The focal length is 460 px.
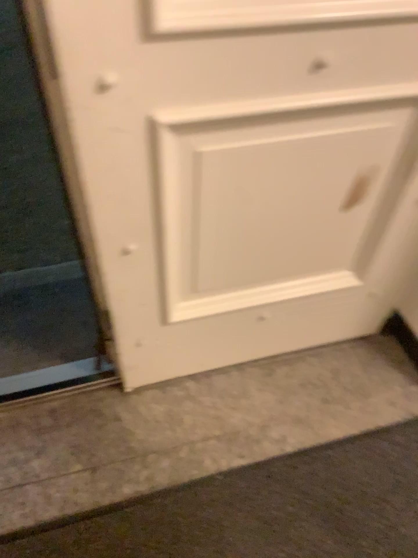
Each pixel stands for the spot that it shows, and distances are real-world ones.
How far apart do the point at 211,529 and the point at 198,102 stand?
100 cm

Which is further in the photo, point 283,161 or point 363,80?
point 283,161

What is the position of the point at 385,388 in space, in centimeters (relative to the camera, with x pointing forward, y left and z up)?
(145, -56, -36)

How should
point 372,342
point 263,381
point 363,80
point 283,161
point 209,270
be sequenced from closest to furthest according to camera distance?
point 363,80, point 283,161, point 209,270, point 263,381, point 372,342

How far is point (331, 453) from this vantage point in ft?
4.25

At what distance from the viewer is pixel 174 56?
2.27 feet

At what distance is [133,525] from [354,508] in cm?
58

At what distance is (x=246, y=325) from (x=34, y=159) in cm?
170

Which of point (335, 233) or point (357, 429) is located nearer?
point (335, 233)

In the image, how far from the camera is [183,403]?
54.5 inches

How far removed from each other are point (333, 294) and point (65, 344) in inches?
33.8

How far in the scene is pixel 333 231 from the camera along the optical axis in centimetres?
113

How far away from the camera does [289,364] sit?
149 centimetres

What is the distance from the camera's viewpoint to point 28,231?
2.06m

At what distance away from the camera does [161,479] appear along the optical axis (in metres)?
1.23

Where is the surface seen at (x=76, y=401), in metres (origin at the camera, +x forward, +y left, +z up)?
(1.37, 0.40, -0.38)

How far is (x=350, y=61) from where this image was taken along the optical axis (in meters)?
0.78

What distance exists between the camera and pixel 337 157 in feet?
3.13

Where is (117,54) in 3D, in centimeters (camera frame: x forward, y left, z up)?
(67, 13, 32)

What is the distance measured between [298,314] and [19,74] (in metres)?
2.74

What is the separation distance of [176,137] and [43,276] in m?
1.11

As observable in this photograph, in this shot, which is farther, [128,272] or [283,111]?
[128,272]

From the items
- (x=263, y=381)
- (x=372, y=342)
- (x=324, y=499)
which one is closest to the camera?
(x=324, y=499)
